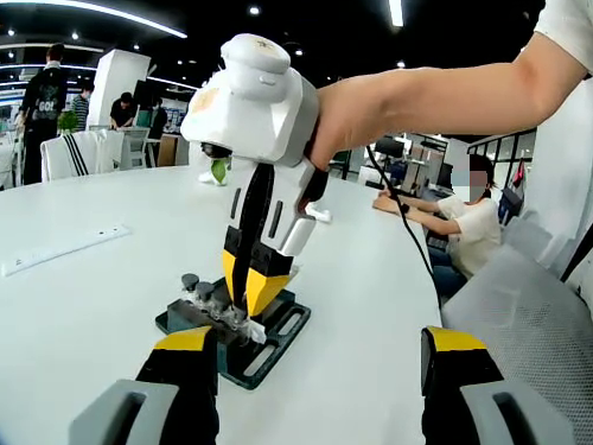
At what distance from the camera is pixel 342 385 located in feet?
0.70

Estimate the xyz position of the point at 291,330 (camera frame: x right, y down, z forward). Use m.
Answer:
(-0.008, 0.127, 0.276)

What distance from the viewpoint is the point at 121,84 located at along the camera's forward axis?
3761 millimetres

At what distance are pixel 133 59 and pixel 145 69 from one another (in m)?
0.42

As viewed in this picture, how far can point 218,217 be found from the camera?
23.93 inches

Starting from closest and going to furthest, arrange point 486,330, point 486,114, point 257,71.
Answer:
1. point 257,71
2. point 486,114
3. point 486,330

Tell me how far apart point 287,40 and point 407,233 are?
158.07 inches

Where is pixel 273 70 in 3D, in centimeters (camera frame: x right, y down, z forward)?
(-1.4, -8.1, 11.5)

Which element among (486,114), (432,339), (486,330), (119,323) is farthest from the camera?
(486,330)

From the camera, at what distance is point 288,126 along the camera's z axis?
14.1 centimetres

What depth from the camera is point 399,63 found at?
3.12m

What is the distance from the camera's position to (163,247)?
403 millimetres

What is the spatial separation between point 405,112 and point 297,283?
304mm

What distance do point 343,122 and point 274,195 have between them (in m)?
0.07

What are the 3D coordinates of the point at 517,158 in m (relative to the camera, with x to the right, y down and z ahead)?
(3.497, -1.045, 2.715)

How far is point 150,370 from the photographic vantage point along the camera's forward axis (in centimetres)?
6.7

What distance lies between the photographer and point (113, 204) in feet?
1.73

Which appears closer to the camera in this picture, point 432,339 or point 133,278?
point 432,339

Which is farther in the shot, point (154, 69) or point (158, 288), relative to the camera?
point (154, 69)

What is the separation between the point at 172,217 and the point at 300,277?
0.34 metres

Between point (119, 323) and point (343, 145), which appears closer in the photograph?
point (343, 145)

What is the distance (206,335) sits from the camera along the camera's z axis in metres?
0.10

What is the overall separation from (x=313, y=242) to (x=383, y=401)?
16.03 inches
